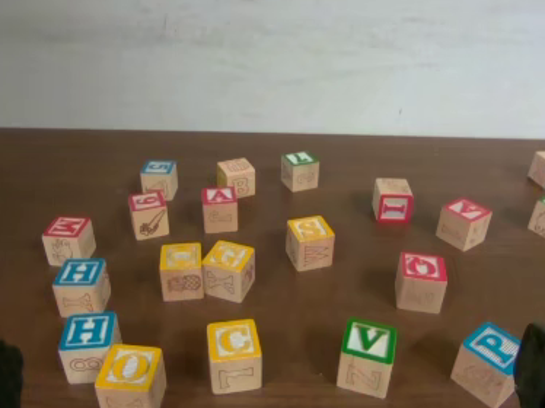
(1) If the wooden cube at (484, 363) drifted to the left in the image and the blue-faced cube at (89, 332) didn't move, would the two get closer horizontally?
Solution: yes
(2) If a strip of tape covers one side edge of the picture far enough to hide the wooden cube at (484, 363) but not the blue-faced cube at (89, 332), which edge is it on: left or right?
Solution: right
